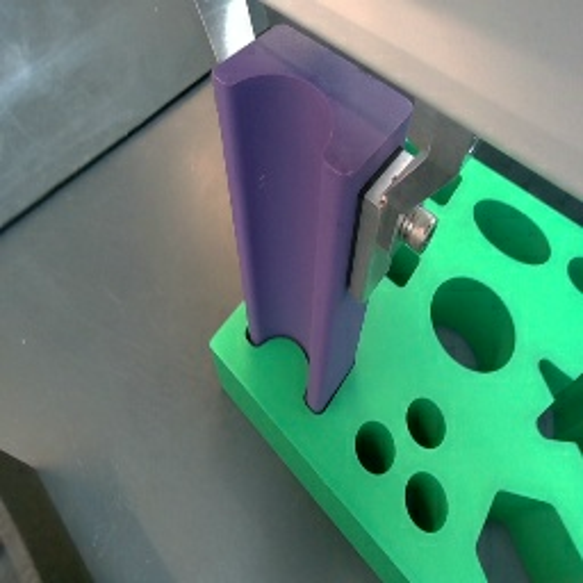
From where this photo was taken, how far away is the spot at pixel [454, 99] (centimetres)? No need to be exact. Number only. 7
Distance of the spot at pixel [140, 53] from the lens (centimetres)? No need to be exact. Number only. 37
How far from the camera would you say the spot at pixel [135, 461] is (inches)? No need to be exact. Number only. 9
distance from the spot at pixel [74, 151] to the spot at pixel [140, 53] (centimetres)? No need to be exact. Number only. 11
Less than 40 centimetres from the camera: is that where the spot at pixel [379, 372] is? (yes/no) Yes.
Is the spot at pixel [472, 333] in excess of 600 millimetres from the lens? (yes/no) No.
